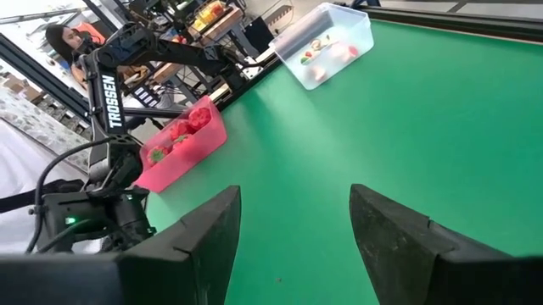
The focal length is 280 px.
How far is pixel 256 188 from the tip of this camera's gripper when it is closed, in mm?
393

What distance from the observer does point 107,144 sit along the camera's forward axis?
0.431 m

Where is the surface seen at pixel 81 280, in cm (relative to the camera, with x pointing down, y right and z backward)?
(1.7, -2.5, -3.6)

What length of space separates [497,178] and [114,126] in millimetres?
518

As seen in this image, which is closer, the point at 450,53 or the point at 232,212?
the point at 232,212

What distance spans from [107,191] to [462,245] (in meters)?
0.455

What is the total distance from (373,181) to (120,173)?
37.2cm

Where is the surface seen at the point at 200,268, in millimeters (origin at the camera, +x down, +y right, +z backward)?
(26, -16, -63)

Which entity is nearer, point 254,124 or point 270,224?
point 270,224

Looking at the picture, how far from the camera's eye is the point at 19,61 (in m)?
0.683

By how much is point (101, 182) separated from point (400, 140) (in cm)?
44.6

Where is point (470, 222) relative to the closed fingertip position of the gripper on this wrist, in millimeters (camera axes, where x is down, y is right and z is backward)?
(52, 187, -164)

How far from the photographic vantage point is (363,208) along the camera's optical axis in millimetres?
93

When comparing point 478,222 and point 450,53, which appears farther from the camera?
point 450,53

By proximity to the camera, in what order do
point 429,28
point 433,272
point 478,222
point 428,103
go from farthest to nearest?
point 429,28 → point 428,103 → point 478,222 → point 433,272

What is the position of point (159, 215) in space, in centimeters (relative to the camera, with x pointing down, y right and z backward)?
(14.6, -25.4, -62.9)

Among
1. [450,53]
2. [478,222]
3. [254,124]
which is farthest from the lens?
[254,124]

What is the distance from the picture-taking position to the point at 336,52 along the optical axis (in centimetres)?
57.4

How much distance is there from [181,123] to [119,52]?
30.7 centimetres

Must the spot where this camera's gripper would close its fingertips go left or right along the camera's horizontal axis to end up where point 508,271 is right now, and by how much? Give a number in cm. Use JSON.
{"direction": "right", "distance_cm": 2.7}

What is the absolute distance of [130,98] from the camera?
7.529 ft

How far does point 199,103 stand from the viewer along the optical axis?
2.564ft

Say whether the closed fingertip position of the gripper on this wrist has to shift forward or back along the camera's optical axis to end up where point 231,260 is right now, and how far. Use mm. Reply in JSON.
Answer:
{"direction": "back", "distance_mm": 18}

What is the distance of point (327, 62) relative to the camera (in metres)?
0.582

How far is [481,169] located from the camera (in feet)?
0.982

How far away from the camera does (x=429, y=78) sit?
1.426 feet

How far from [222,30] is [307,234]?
6.698 ft
